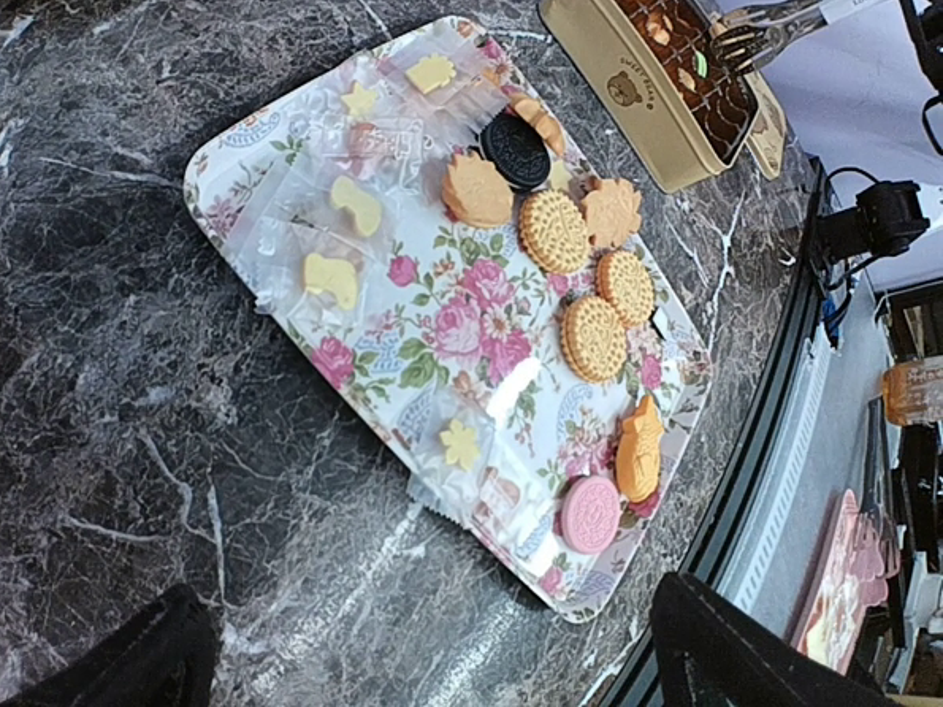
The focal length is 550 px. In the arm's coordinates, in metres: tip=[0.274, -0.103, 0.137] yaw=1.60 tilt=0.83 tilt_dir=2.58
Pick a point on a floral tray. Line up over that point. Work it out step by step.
Floral tray: pixel (452, 319)
Where the gripper would land: (267, 535)
Gap right in the image ≈ 0.084 m
Gap up in the image ≈ 0.095 m
Image right, in the arm's axes = (cos(yaw), sin(yaw)) = (cos(1.60), sin(1.60)) = (-0.029, 1.000)
Image up, in the arm's axes = (-sin(yaw), cos(yaw)) = (-1.000, -0.029)
Move = gap right × image right + gap up × image up = 0.084 × (-0.029, 1.000) + 0.095 × (-1.000, -0.029) = (-0.097, 0.081) m
New position = tip + move = (0.274, -0.103) + (-0.097, 0.081) = (0.177, -0.022) m
Length of the move = √((-0.097)² + 0.081²) = 0.126 m
Already lined up (within 0.02 m)? 0.126 ≥ 0.02, so no
